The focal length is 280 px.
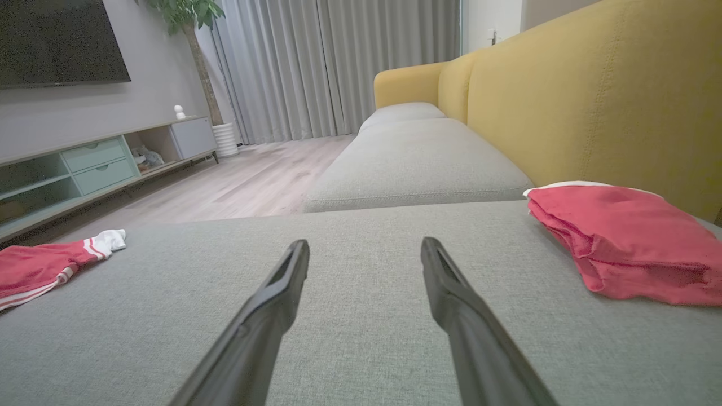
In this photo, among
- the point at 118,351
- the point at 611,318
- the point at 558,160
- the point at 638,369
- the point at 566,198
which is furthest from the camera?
the point at 558,160

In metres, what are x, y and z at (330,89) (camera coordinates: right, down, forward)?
(-0.387, -1.685, 3.438)

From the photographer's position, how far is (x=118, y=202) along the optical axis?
2118 millimetres

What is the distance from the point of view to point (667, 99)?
42.7 cm

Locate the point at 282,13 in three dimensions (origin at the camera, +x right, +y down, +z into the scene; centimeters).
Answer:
(-90.5, -244.5, 314.5)

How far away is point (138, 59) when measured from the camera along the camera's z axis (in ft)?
7.853

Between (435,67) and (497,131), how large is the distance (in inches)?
74.39

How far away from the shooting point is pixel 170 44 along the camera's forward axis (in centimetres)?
273.8

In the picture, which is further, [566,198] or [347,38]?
[347,38]

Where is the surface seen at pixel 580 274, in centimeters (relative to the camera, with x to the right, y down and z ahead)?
(20.9, 4.7, 26.1)

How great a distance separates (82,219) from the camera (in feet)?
6.084

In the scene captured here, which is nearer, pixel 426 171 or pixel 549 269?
pixel 549 269

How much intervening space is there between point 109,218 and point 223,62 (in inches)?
102.22

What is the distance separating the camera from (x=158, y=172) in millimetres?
2237

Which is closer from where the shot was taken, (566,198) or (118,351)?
(118,351)

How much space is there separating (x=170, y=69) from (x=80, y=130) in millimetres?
1189

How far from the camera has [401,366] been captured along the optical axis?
0.201m

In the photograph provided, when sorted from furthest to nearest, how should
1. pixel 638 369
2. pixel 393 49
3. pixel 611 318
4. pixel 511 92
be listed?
pixel 393 49
pixel 511 92
pixel 611 318
pixel 638 369

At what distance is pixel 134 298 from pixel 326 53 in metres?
3.649

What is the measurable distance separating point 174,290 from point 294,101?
3.696 meters

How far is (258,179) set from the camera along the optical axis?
7.164 ft

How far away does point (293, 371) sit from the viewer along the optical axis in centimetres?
20.7

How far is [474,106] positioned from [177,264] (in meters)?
1.357
